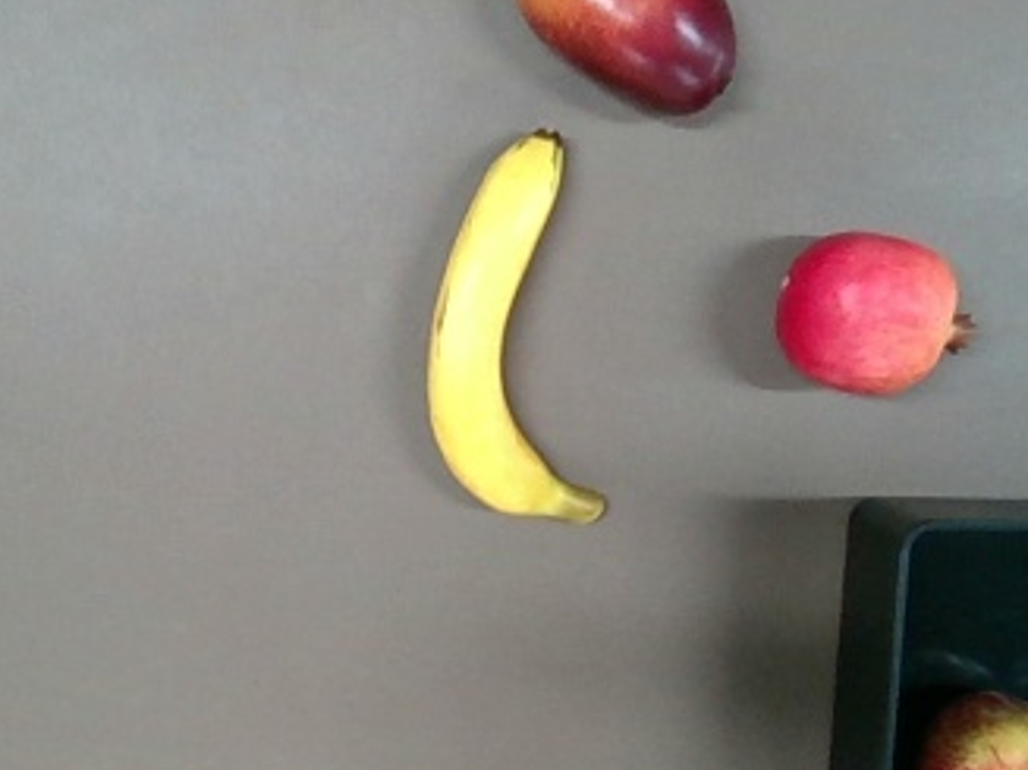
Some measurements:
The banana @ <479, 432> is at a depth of 59.0 centimeters.
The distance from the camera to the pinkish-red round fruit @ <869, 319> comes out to 53.6 centimeters.
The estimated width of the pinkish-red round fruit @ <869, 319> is 9.1 centimeters.
